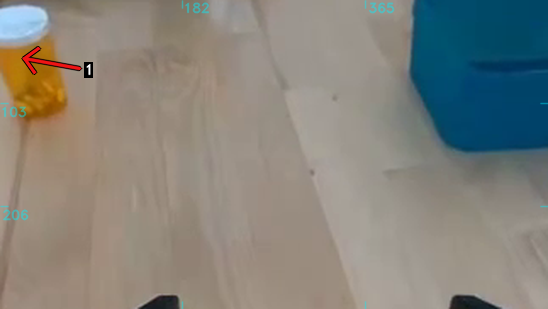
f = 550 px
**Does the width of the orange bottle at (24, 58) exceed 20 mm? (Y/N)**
Y

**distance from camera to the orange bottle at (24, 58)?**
About 365 mm

